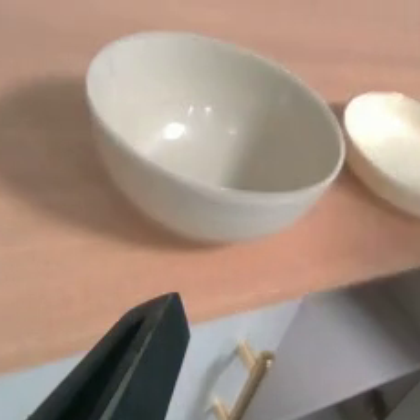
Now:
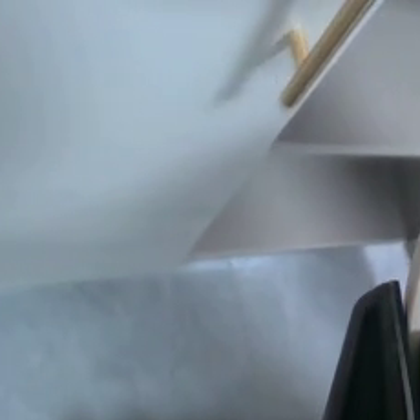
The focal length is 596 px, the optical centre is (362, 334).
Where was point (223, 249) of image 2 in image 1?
out of view
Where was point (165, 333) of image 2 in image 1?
out of view
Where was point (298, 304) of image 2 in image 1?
out of view
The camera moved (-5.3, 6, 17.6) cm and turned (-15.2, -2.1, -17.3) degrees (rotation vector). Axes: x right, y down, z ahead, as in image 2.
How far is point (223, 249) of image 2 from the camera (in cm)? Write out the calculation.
Same point in image 1: out of view, so can't triangulate
Estimated depth ≈ 75.3 cm
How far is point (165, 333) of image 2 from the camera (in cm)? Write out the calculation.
Same point in image 1: out of view, so can't triangulate
Estimated depth ≈ 82.6 cm
